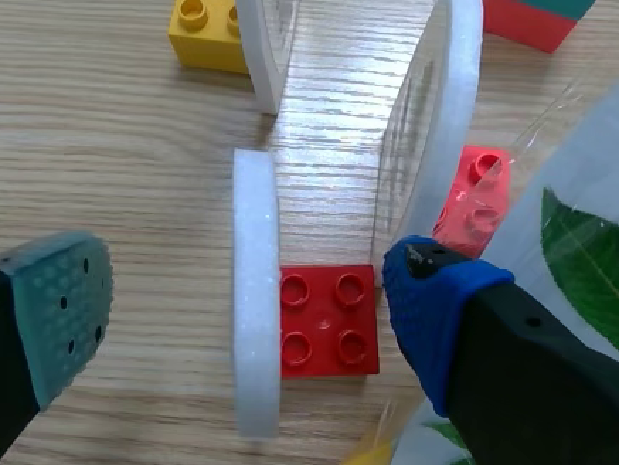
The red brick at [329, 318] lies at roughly 6.3in from the camera.
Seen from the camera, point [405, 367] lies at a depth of 7.0in.
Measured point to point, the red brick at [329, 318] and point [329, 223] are 1.6in apart.
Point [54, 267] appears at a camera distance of 4.2in.
